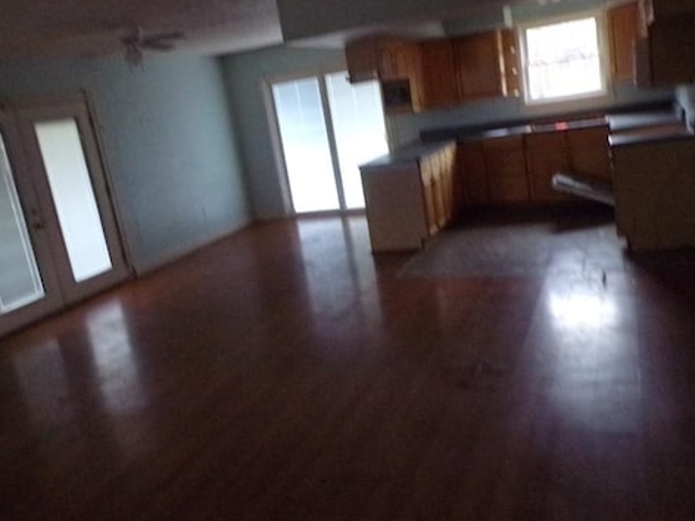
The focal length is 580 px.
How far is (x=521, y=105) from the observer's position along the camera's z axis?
267 inches

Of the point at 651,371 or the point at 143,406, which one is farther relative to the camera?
the point at 143,406

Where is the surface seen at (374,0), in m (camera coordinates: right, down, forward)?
(0.20, -1.89, 4.13)

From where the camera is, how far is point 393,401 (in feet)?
9.96

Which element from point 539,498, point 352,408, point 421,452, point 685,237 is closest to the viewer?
point 539,498

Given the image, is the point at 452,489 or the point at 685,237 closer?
the point at 452,489

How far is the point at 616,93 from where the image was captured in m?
6.33

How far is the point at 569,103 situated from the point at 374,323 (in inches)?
160

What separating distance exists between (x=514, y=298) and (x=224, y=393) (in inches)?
81.8

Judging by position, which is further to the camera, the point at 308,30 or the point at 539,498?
the point at 308,30

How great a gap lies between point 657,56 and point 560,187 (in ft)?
6.12

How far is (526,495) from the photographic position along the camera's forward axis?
7.27 feet

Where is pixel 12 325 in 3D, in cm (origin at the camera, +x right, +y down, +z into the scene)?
(-301, 58, 525)

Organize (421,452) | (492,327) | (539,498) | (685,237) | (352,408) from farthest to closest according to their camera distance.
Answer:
(685,237) > (492,327) > (352,408) > (421,452) > (539,498)

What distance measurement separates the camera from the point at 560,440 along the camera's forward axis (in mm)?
2489

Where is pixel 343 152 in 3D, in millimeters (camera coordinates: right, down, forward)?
(-50, -1509, 8011)

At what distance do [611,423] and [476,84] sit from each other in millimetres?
4987

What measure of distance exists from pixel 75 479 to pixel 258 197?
20.4ft

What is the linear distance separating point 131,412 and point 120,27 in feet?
9.99

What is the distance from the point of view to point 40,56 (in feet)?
18.1

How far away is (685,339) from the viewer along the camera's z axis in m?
3.16

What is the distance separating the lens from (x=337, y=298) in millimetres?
4760

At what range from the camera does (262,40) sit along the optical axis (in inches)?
267
